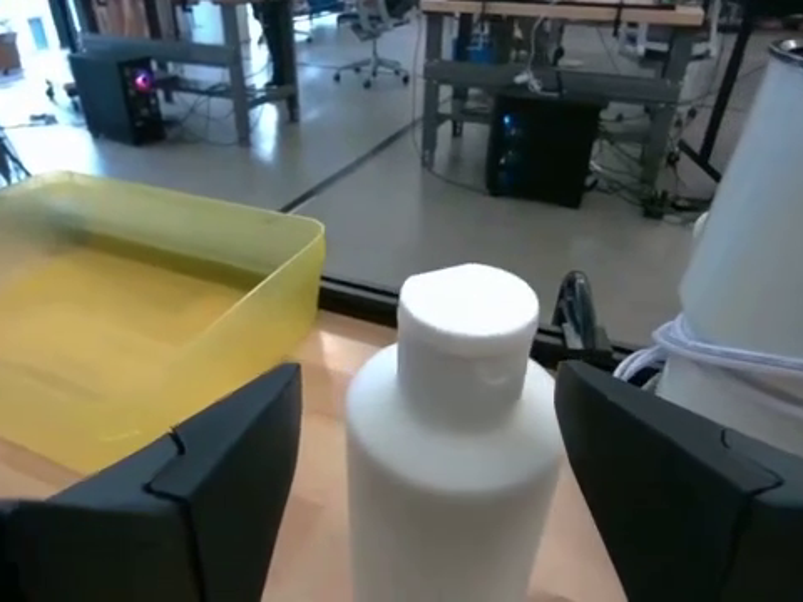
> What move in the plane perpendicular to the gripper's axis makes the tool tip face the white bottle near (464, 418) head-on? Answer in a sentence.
I'd say 0.4 cm right and 0.3 cm down.
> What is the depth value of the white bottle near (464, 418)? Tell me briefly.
10.4 cm or so.
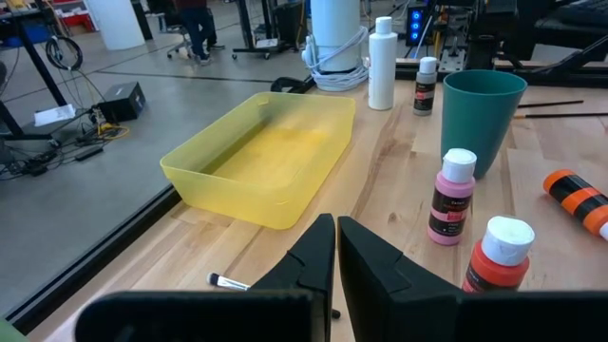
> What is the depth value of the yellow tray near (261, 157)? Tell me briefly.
49.7 cm or so.
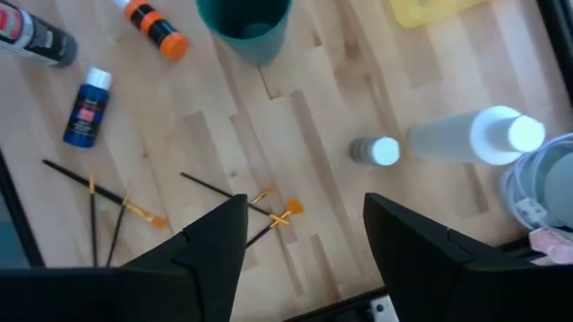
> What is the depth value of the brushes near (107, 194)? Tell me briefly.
38.0 cm or so.
